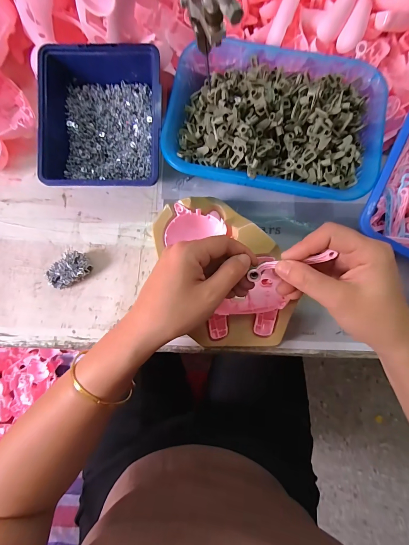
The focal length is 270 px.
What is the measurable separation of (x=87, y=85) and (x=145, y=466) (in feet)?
1.63

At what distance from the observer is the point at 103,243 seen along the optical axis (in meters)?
0.36

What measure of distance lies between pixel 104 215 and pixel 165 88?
0.18 meters

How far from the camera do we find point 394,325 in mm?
201

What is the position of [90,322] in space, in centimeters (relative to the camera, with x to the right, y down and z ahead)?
(-14.7, 6.4, 34.4)

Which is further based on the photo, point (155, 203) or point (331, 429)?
point (331, 429)

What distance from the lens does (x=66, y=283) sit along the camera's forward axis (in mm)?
341

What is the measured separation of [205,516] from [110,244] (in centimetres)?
31.9

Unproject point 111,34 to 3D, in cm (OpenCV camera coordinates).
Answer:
(-10.4, -26.5, 29.8)

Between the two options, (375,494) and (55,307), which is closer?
(55,307)

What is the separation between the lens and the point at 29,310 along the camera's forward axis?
1.134 ft

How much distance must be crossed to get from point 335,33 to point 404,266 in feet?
1.01

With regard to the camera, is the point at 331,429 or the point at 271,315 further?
the point at 331,429

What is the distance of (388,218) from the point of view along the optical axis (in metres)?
0.33

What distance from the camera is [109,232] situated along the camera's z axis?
1.185ft

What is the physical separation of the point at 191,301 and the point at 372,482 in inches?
45.83

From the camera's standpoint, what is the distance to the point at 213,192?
36.1 centimetres

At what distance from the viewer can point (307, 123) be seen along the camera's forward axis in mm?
308

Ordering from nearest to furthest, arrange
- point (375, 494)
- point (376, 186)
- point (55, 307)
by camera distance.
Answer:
point (376, 186), point (55, 307), point (375, 494)

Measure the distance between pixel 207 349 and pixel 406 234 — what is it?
0.29 meters

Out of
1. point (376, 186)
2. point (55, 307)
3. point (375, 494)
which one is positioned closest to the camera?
point (376, 186)

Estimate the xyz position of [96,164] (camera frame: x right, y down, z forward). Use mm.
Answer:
(-145, -145, 358)

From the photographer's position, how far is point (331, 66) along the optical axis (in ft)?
1.13
